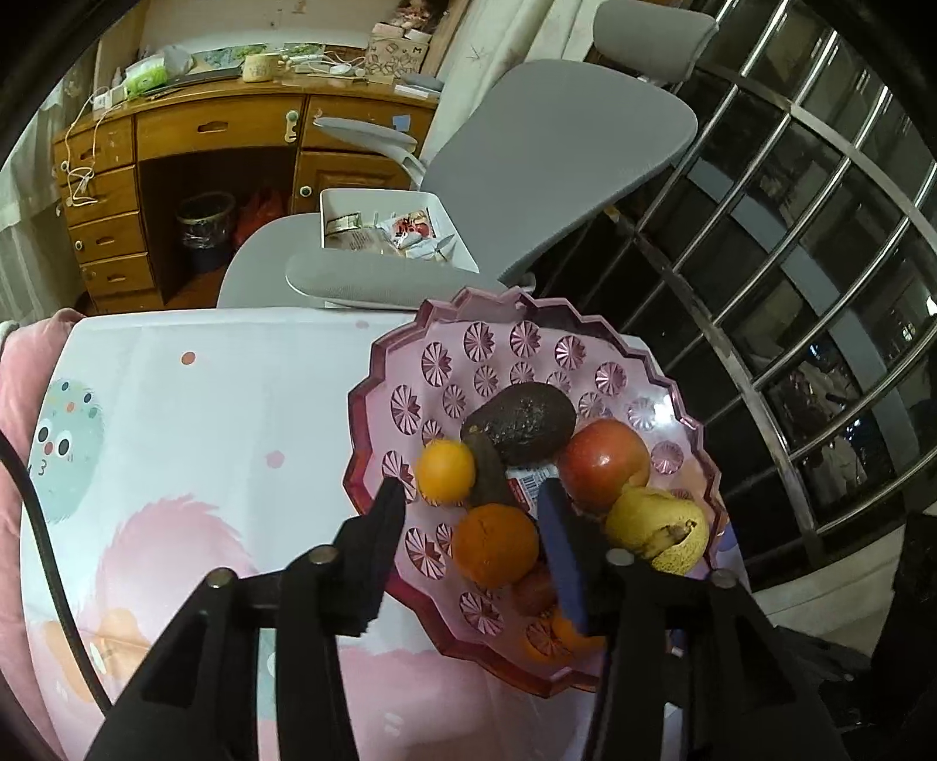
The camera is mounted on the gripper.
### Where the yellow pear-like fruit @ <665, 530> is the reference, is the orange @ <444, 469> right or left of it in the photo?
left

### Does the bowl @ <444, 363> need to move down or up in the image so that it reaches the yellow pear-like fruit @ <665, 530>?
down

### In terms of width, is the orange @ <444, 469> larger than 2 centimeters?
Yes

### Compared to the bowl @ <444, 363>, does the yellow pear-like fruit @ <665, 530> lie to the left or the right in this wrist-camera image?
right

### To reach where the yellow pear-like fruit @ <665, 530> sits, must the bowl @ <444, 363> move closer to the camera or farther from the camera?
closer

